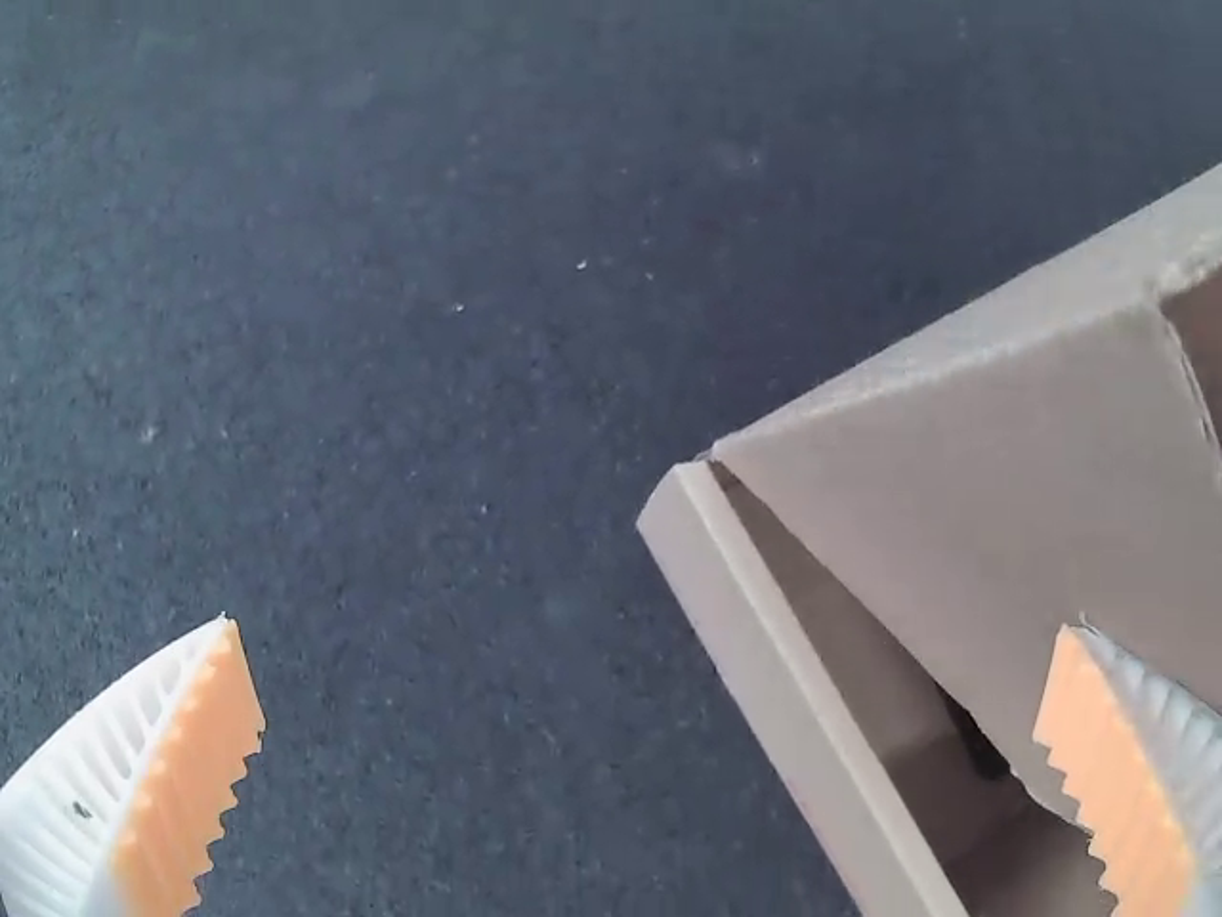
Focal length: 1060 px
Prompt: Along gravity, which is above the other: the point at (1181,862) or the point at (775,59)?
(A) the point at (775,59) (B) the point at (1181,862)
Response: B

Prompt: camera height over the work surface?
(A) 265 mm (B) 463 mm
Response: A

